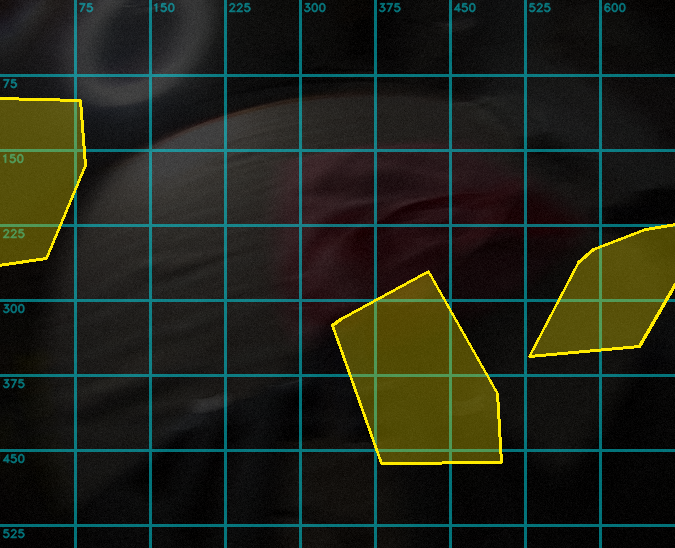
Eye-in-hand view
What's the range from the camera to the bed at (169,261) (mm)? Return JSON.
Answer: {"value_mm": 208}
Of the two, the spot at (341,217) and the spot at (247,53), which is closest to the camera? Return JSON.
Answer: {"value": "spot at (341,217)"}
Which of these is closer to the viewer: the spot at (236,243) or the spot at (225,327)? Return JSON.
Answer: {"value": "spot at (225,327)"}
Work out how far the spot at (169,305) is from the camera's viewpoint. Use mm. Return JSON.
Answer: {"value_mm": 184}
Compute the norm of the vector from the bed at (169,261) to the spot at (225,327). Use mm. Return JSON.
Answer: {"value_mm": 97}
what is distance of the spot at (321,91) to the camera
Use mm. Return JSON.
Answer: {"value_mm": 1184}
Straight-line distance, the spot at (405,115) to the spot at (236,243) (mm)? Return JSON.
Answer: {"value_mm": 364}
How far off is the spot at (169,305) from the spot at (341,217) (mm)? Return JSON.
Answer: {"value_mm": 161}
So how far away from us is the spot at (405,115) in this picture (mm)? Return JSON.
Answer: {"value_mm": 388}
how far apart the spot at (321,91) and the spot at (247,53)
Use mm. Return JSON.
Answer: {"value_mm": 469}
